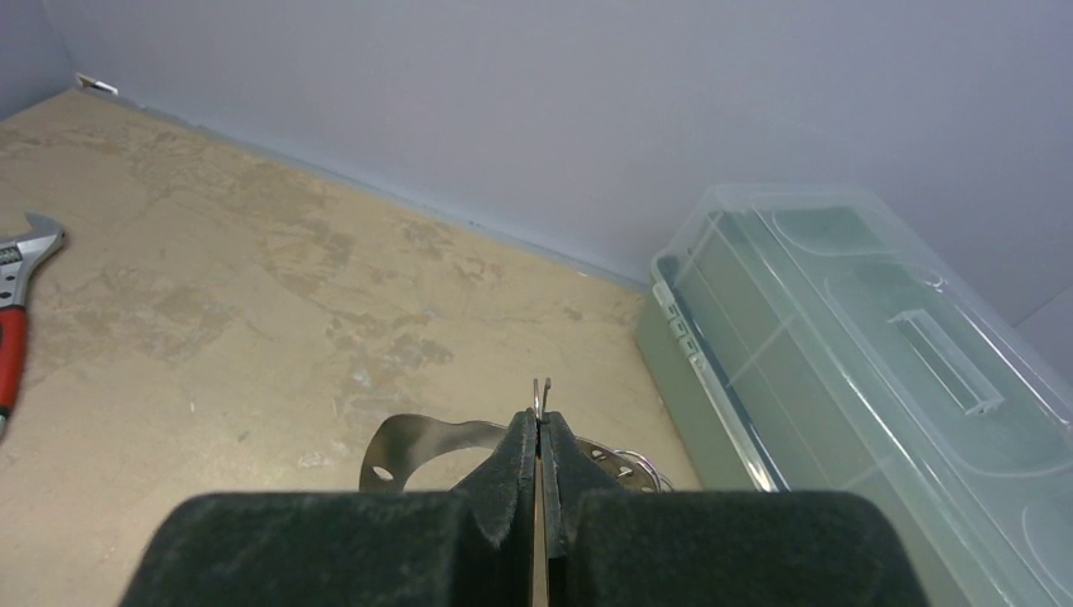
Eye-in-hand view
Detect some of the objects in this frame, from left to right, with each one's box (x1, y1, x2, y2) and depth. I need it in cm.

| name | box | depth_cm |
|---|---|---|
| red handled adjustable wrench | [0, 214, 66, 434] | 50.4 |
| curved metal bracket | [359, 414, 671, 492] | 48.1 |
| clear plastic storage box | [653, 186, 1073, 606] | 37.2 |

